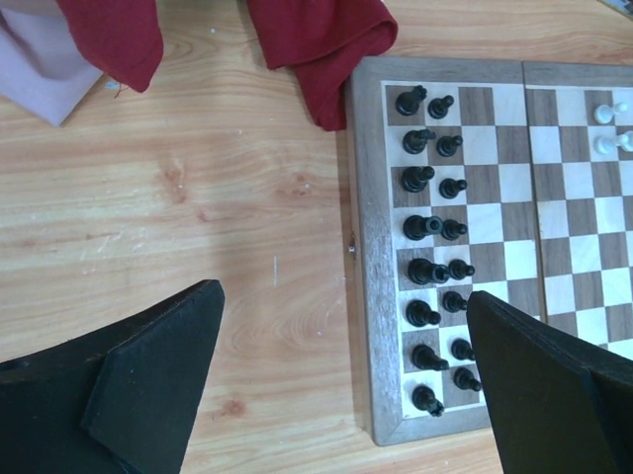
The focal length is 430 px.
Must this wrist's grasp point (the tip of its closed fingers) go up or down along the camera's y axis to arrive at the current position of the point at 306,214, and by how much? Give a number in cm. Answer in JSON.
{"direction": "up", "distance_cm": 3.7}

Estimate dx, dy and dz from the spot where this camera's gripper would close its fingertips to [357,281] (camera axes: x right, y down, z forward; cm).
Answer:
(2.2, 1.4, 17.3)

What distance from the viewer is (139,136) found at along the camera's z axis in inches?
12.35

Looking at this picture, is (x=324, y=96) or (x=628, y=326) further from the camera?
(x=628, y=326)

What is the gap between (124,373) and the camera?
8.7cm

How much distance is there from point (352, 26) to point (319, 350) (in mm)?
237

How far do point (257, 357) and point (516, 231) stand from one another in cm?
22.4

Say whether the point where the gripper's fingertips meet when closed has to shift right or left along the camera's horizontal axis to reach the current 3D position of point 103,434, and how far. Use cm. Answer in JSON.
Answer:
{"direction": "left", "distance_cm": 4.9}

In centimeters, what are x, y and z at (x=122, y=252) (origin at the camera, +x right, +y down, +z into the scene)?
(-13.6, 1.1, 30.8)

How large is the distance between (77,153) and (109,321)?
119mm

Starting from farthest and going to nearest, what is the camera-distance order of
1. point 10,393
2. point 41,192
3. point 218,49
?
point 218,49
point 41,192
point 10,393

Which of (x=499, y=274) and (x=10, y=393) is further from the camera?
(x=499, y=274)

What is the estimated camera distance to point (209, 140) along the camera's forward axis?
321 millimetres

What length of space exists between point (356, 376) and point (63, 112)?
0.919 ft

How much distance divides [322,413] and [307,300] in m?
0.09

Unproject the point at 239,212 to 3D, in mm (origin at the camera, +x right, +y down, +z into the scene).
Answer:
(-56, -18, 322)

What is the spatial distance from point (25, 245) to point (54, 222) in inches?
0.93

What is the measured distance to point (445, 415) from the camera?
0.32 m

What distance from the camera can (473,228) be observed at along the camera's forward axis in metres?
0.32

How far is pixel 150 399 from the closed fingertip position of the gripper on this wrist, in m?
0.07

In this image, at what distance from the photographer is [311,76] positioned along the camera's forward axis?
0.31 m

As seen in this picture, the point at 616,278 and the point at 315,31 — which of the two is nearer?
the point at 315,31

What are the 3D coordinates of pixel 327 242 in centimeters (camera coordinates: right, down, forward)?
(0.9, 0.4, 33.2)

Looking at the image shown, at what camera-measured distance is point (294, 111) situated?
0.33 m

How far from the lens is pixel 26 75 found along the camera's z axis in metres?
0.28

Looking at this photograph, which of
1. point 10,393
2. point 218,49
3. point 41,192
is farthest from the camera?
point 218,49

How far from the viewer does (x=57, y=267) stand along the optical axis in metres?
0.30
